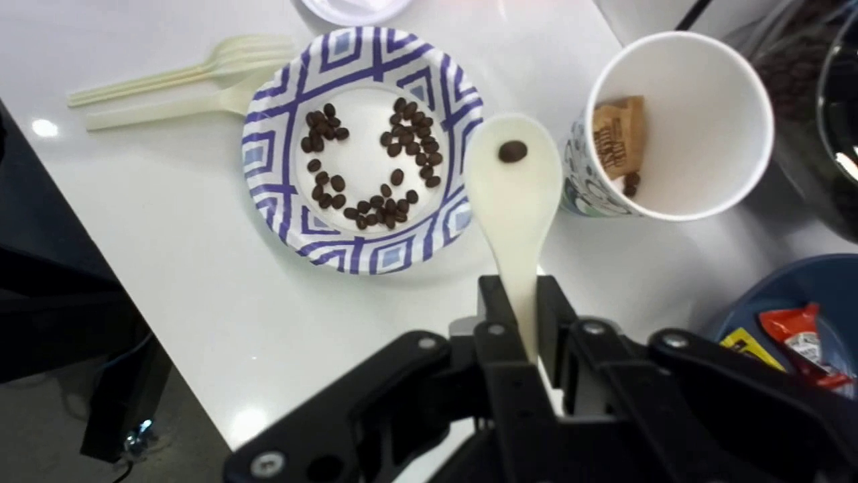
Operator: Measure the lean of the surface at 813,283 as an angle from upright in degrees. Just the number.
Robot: 28
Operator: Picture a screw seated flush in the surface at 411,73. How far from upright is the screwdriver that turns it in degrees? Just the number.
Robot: 63
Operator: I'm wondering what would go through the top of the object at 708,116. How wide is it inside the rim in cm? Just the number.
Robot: 7.9
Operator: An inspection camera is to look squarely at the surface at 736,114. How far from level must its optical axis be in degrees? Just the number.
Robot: 9
